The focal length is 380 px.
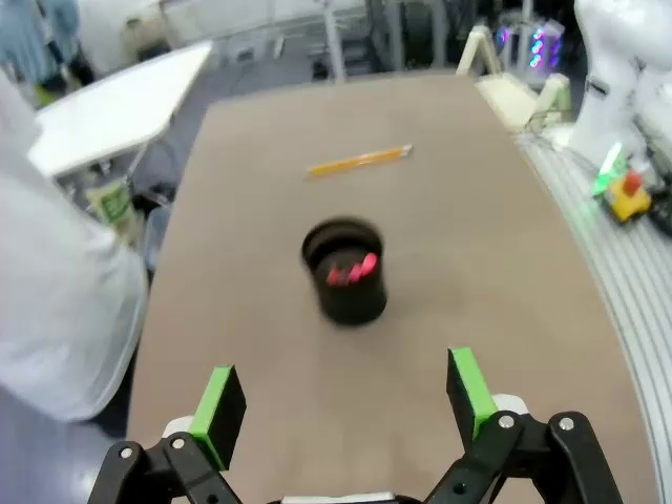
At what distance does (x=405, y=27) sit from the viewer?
2.438 meters

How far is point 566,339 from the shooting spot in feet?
1.239

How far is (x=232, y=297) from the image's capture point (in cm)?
47.7

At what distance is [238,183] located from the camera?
611 millimetres

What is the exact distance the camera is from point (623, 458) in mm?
283

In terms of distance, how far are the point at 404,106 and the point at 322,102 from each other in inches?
6.61

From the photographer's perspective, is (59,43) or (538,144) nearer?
(538,144)

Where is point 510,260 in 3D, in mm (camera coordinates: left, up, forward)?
(-221, 0, 452)

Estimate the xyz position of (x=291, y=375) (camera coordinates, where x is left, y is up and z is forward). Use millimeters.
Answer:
(51, -126, 405)

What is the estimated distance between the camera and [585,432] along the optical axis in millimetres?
82

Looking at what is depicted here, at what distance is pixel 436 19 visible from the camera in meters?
1.897

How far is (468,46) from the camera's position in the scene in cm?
104.4

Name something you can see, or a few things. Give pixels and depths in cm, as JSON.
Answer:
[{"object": "pencil", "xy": [359, 161], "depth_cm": 59.6}, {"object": "pen holder", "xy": [345, 276], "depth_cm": 34.0}]

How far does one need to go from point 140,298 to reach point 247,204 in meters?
0.265

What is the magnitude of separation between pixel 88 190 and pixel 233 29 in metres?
2.922

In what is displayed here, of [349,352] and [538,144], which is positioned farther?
[538,144]

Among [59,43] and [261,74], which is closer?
[59,43]

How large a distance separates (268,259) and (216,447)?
0.406 meters
